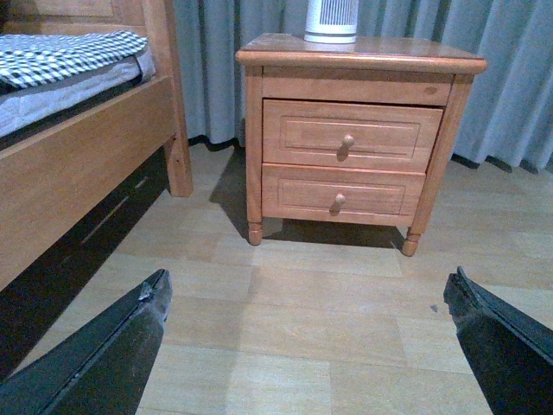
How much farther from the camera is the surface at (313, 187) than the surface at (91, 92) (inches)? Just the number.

7.5

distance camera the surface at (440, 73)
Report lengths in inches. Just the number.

25.8

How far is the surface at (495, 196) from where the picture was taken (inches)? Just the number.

46.2

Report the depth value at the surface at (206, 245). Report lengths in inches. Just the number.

36.0

